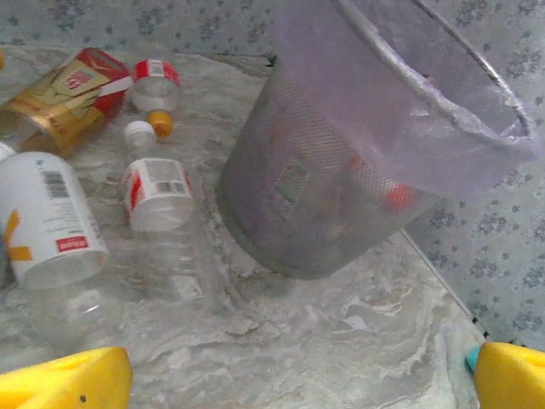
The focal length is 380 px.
(1) If the lens is focused on the bottle seen at (57, 252), should I tell the photographer to turn the focus nearer or farther to sharpen the orange cap seen at (158, 119)?
Solution: Farther.
(2) Would moving the bottle seen at (57, 252) a bit to the right, as the camera sees it, bring it sideways closer to the orange cap seen at (158, 119)?
Solution: Yes.
(3) For the orange cap seen at (158, 119) and the bottle seen at (57, 252) to be equally far from the camera by moving only the bottle seen at (57, 252), should the bottle seen at (57, 252) go away from the camera or toward the camera?
Solution: Away from the camera.
